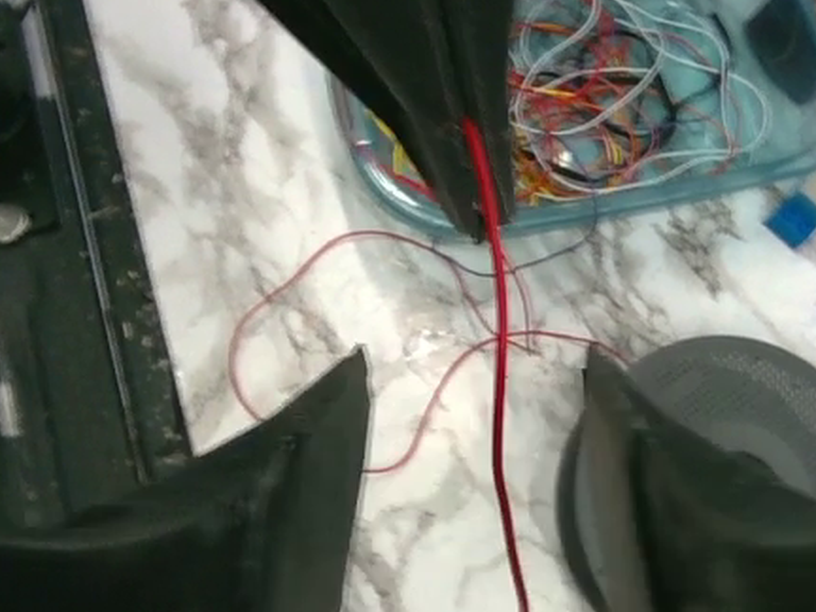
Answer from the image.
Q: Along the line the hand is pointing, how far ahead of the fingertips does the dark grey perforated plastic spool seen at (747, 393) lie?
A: Approximately 0.16 m
